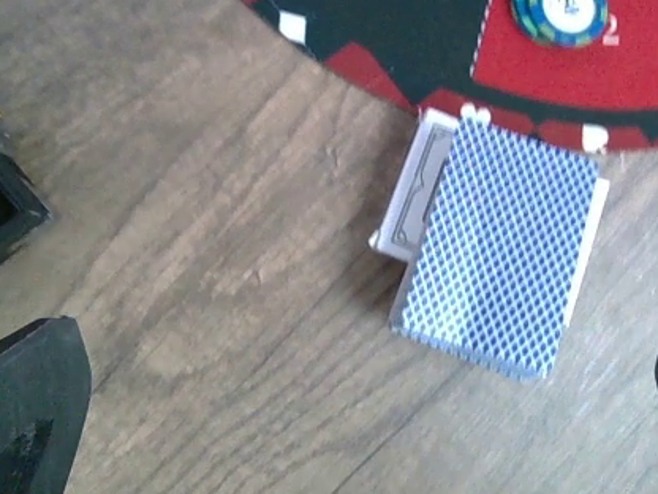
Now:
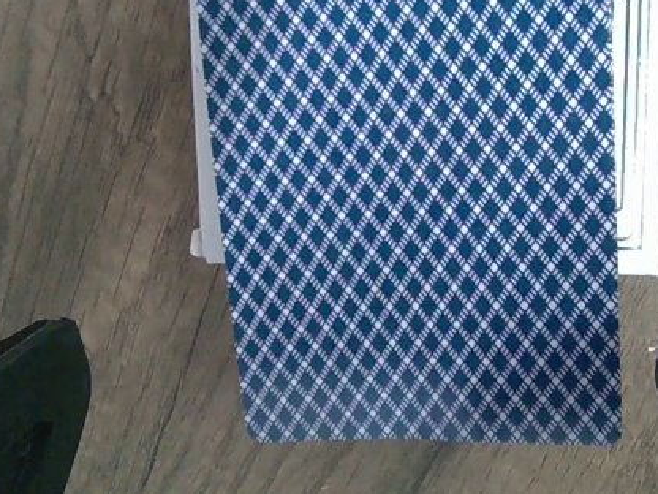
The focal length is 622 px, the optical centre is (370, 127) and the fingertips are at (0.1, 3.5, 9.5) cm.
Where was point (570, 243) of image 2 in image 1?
[552, 296]
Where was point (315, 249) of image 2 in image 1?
[457, 262]
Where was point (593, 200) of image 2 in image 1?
[564, 283]
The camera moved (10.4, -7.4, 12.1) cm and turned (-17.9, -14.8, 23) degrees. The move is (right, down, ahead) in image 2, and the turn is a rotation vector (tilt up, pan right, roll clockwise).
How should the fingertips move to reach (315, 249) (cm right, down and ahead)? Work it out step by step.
Same point in image 1: (457, 262)
Lens distortion: small
Corrected for the turn = (457, 262) rotated by (17.9, 14.8, -23) degrees = (637, -9)
Shift in x = 637 - 315 = 322 px
Pixels from centre = 637 - 370 = 267 px
Depth = (focal length · move right - pixels from centre · move ahead) / shift = (622 · 10.4 - 267 · 12.1) / 322 = (6468.8 - 3230.7) / 322 = 3238.1 / 322 = 10.1 cm
Right of the camera = (x - centre x) · depth / focal length = (315 - 370) · 10.1 / 622 = -0.9 cm
Down from the camera = (y - centre y) · depth / focal length = (249 - 127) · 10.1 / 622 = 2.0 cm
Offset = (right, down, depth) - fingertips = (-0.9, 2.0, 10.1) - (0.1, 3.5, 9.5) = (-1.0, -1.5, 0.6) cm
Is that point where the fingertips would close? maybe
